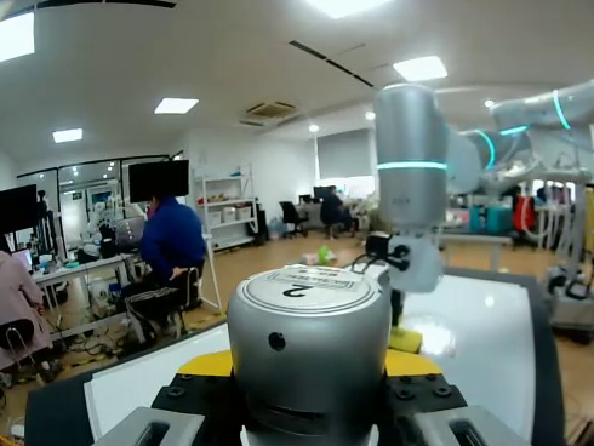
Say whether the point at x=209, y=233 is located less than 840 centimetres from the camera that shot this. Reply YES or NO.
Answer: YES
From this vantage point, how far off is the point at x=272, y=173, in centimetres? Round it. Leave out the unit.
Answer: 579
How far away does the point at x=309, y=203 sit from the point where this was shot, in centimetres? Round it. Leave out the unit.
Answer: 597
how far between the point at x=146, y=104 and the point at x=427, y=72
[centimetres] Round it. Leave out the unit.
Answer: 398
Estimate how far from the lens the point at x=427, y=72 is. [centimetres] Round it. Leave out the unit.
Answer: 264
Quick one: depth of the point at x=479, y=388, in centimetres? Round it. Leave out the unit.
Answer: 23
